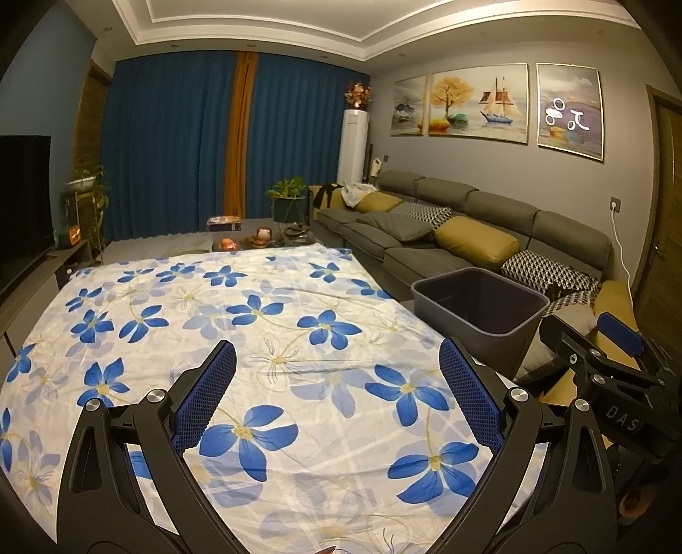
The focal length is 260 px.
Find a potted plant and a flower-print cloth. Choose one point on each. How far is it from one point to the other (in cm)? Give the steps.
Potted plant: pixel (287, 197), depth ≈ 148.1 cm
Flower-print cloth: pixel (337, 437), depth ≈ 23.2 cm
Difference in the image plane ≈ 68.1 cm
Depth difference = 148.1 - 23.2 = 124.9 cm
Distance = √(difference in the image plane² + depth difference²) = √(68.1² + 124.9²) = 142.3 cm
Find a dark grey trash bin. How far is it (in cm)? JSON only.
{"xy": [491, 312], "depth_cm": 54.1}
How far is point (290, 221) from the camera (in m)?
1.48
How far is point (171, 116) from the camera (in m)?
2.27
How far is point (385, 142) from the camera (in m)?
3.15
